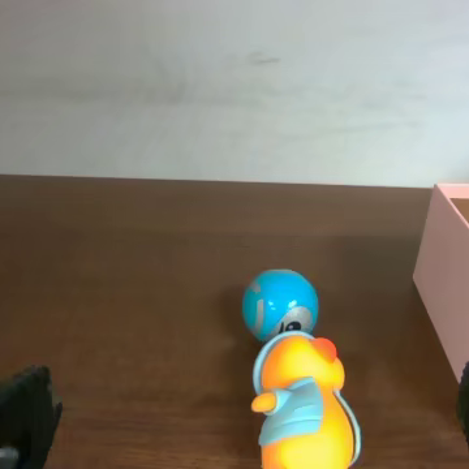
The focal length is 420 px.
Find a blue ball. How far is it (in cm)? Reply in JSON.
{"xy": [279, 297], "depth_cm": 31.4}
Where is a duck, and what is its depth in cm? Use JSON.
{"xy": [310, 434], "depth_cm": 22.2}
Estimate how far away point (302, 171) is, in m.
0.626
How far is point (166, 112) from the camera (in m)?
0.596
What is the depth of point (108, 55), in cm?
56.4
